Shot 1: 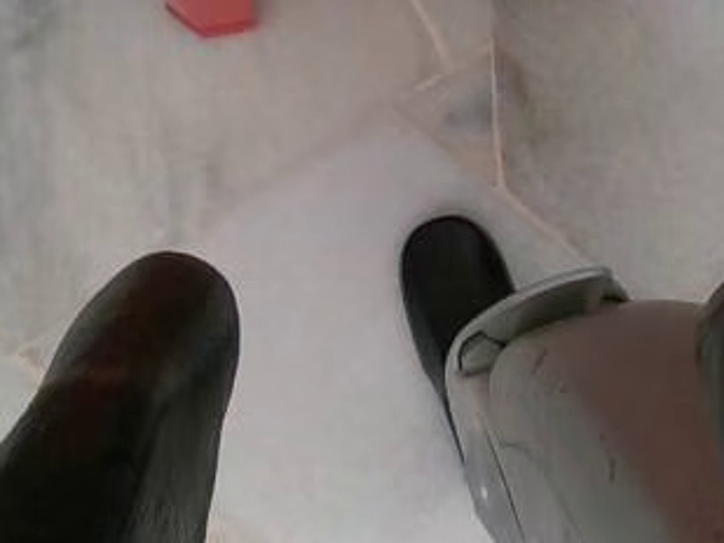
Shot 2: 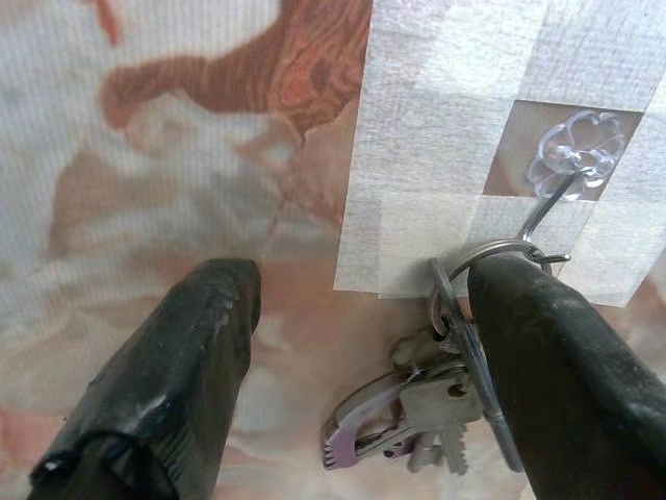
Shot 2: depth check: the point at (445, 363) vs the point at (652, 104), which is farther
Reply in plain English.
Of the point at (445, 363) and the point at (652, 104), the one sitting further away is the point at (445, 363).
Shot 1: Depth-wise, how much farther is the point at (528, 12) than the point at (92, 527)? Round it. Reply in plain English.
The extra depth of the point at (528, 12) over the point at (92, 527) is 55 centimetres.
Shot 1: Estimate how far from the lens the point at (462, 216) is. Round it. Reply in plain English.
Looking through the camera, the point at (462, 216) is about 62 centimetres away.
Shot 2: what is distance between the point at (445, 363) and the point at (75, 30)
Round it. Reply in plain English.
From the point at (445, 363) to the point at (75, 30) it is 12 centimetres.
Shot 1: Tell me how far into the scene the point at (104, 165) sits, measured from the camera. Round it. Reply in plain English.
By my estimate, the point at (104, 165) is 64 centimetres from the camera.
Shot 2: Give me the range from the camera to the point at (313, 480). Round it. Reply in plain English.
The photo places the point at (313, 480) at a depth of 17 centimetres.
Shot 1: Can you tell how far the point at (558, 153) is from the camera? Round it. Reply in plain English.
The distance from the camera to the point at (558, 153) is 62 centimetres.
